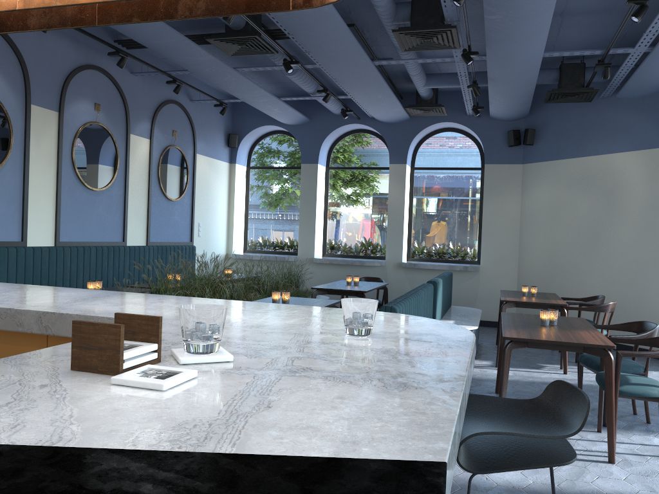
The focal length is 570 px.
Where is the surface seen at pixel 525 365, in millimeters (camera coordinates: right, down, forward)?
(2251, 1356, 6555)

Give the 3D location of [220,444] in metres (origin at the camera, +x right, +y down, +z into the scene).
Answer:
(-0.15, 0.27, 0.77)

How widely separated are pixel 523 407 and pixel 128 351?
1321mm

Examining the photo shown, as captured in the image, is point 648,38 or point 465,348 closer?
point 465,348

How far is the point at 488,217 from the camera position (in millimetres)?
9404

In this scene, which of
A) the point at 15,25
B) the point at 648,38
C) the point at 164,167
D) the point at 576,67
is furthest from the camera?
the point at 164,167

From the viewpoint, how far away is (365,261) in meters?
9.68

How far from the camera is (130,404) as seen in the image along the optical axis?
93 centimetres

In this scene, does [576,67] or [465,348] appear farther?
[576,67]

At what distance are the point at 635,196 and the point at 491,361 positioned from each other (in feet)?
10.0

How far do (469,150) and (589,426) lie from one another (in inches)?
250

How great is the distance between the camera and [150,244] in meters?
8.31

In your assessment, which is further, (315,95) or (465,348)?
(315,95)

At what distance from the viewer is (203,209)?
9806 millimetres

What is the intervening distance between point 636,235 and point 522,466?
6.93 m

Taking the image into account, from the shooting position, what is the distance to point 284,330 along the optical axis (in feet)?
5.58

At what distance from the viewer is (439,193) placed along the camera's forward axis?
1011 cm

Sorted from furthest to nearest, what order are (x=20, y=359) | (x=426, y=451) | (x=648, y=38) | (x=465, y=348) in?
(x=648, y=38)
(x=465, y=348)
(x=20, y=359)
(x=426, y=451)

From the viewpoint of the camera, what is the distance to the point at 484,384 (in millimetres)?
5564

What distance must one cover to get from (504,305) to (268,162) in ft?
19.9

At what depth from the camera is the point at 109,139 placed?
7.35m

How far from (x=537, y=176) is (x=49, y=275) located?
277 inches

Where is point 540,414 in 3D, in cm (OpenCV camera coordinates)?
(68, 54, 183)
